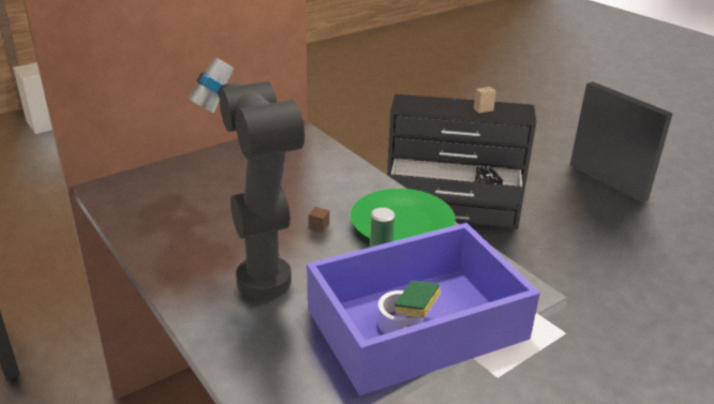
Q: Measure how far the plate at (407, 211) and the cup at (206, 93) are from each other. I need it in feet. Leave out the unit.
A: 1.9
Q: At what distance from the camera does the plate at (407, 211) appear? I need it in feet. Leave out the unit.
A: 6.0
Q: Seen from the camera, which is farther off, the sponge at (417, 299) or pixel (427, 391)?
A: pixel (427, 391)
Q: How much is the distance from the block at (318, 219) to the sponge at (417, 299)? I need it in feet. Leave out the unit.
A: 1.4
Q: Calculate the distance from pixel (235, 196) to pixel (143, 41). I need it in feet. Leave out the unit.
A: 2.2
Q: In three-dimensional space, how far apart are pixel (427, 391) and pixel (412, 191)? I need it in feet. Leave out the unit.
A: 2.8
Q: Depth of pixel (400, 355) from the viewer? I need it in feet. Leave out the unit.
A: 4.2
